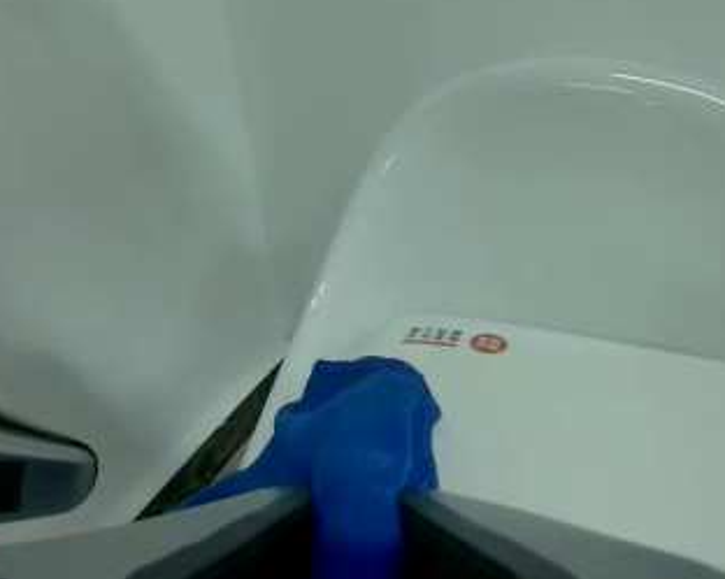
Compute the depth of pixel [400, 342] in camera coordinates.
That's 21.7 centimeters.
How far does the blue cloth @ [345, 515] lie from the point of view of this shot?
It's 8.8 centimeters away.
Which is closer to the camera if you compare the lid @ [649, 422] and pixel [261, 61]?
The lid @ [649, 422] is closer to the camera.
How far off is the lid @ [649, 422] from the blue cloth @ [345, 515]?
approx 16.2 centimeters
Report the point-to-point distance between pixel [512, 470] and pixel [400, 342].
Around 10.2 centimeters.
